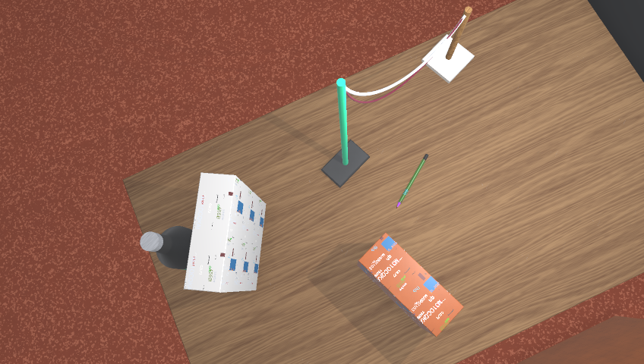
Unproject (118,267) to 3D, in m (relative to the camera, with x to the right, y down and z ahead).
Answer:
(-0.785, 0.329, 1.795)

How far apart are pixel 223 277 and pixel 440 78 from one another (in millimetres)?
666

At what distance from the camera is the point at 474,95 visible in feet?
3.457

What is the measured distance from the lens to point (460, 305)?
30.19 inches

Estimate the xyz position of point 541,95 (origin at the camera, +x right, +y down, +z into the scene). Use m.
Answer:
(0.492, -0.195, 1.044)

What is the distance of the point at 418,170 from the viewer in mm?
1017

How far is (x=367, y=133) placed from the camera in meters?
1.050

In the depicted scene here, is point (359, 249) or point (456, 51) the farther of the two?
point (456, 51)

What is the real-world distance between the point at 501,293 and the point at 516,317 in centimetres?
5.5

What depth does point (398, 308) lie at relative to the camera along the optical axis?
0.965 m

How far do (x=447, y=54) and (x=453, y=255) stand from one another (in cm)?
44.5

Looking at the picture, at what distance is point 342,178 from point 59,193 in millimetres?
1396

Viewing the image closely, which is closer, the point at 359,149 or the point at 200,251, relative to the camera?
the point at 200,251

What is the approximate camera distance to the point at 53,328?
1760 millimetres

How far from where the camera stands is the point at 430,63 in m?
1.061

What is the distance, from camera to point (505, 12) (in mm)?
1092

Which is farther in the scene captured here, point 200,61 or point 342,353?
point 200,61
